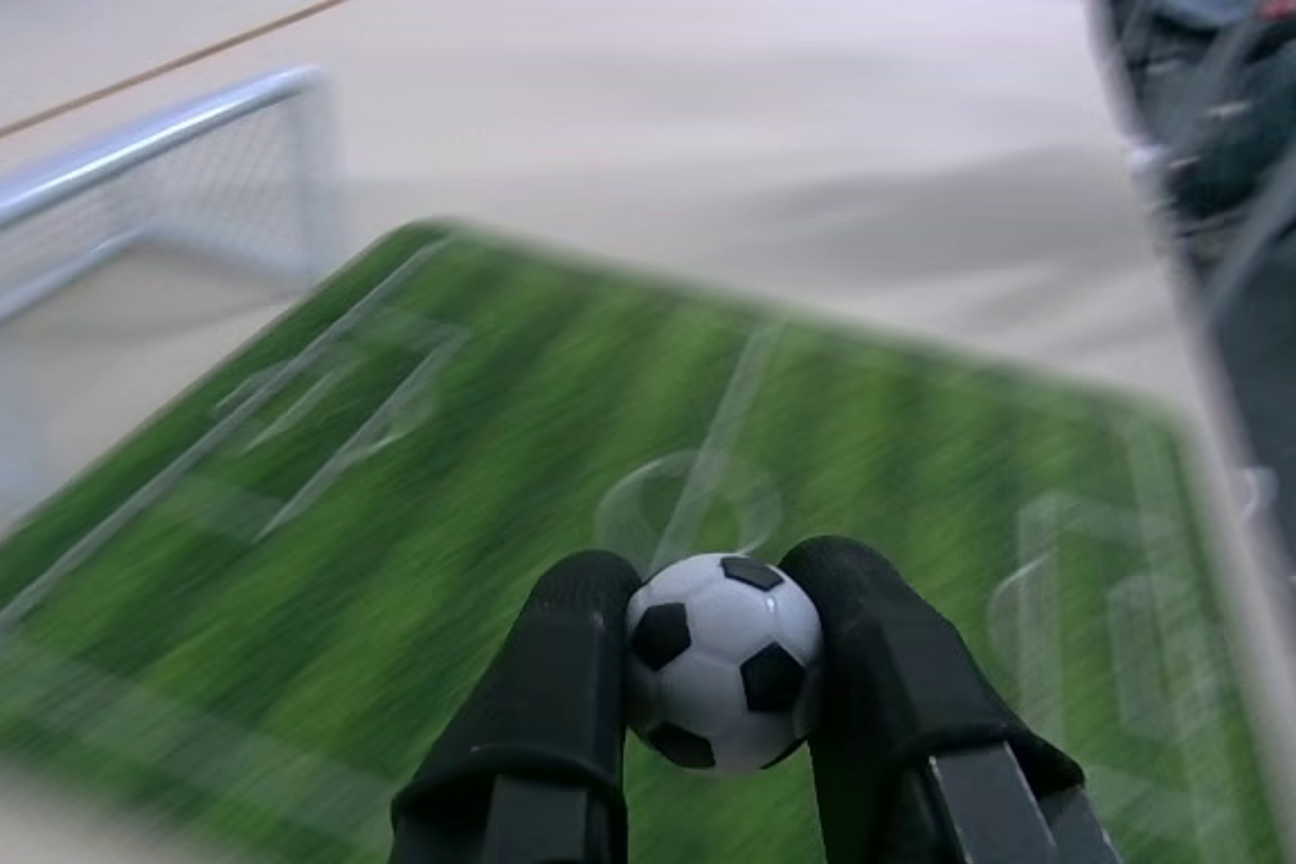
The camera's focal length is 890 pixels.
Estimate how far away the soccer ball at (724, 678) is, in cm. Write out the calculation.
True span ≈ 2.1 cm
Endpoints: (724, 554), (724, 770)
Apparent span = 770 - 554 = 216 px
Distance = focal length × true span / apparent span = 890 × 2.1 / 216 = 8.7 cm
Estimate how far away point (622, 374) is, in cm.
24.2
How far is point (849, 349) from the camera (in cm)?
25.8
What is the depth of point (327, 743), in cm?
15.0
